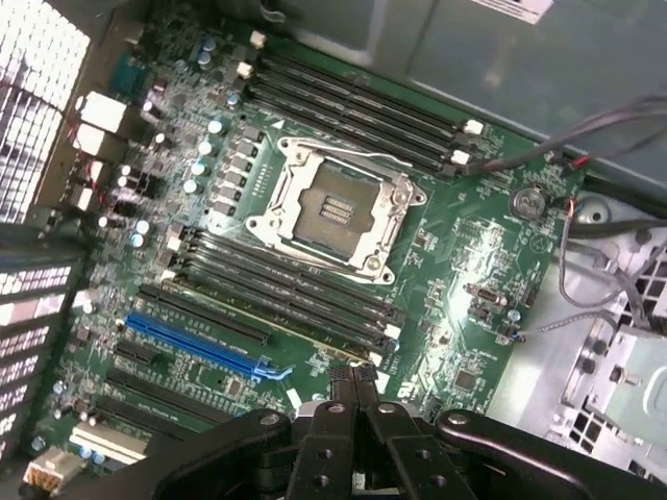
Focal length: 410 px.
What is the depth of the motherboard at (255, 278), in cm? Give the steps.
True size ≈ 28.2 cm
Endpoints: (96, 221), (503, 368)
Apparent size = √((503 − 96)² + (368 − 221)²) = 433 px
Depth = focal length × true size / apparent size = 410 × 28.2 / 433 = 26.7 cm
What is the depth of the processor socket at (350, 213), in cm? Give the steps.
True size ≈ 8.4 cm
Endpoints: (276, 184), (397, 232)
Apparent size = √((397 − 276)² + (232 − 184)²) = 130 px
Depth = focal length × true size / apparent size = 410 × 8.4 / 130 = 26.5 cm
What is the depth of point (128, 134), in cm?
25.5
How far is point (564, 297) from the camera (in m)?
0.254
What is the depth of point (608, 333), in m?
0.280
